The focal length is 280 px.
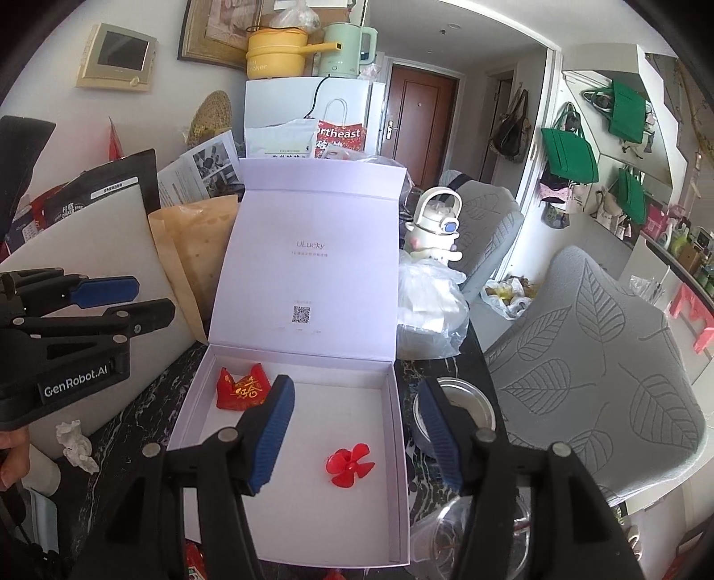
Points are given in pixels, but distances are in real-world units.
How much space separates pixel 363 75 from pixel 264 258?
0.93 m

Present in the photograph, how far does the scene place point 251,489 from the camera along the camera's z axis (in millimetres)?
61

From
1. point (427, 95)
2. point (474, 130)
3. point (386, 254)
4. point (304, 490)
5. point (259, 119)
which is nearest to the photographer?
point (304, 490)

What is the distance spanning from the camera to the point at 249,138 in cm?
51.0

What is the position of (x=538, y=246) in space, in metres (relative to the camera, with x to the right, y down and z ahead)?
(1.417, -0.485, 1.741)

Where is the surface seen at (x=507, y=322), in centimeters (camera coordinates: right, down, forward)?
(108.9, 10.1, 174.7)

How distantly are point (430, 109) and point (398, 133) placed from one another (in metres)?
0.60

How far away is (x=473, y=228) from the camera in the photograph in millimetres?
637

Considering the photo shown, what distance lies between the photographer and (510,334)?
1.571ft

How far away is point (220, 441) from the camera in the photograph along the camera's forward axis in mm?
71

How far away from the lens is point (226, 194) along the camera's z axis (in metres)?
0.54

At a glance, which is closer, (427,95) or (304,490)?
(304,490)

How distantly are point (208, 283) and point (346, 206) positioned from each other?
0.23 m

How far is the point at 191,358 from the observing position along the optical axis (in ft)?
1.12

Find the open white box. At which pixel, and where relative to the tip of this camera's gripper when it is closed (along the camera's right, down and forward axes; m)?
(308, 451), offset (-0.052, 0.119, 0.138)

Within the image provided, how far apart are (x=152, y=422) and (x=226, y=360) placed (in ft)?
0.45

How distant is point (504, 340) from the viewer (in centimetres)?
48.7

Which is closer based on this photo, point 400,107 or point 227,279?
point 227,279
